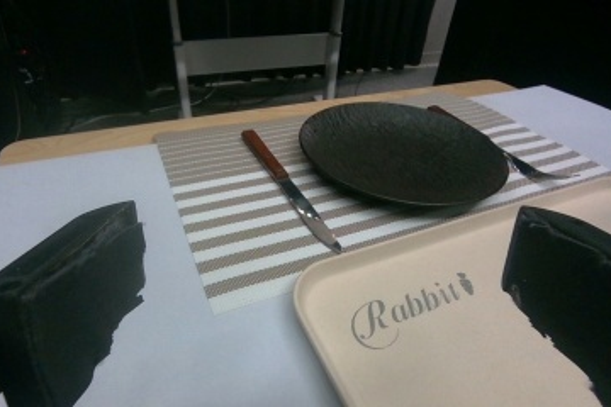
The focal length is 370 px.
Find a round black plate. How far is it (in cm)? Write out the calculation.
Location: (403, 153)
Opposite edges: (301, 147), (506, 161)
Span in the image = √((506 - 301)² + (161 - 147)²) = 205 px
Physical span ≈ 20.3 cm
Distance from the camera = focal length × physical span / span in the image = 370 × 20.3 / 205 = 36.6 cm
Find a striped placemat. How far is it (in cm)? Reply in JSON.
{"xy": [226, 204], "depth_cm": 32.4}
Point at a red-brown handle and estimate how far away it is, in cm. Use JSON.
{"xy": [267, 155], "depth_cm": 37.7}
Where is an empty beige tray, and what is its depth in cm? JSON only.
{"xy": [438, 338], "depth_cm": 22.5}
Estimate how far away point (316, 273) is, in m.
0.253
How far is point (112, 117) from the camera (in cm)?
184.1
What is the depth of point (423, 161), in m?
0.383
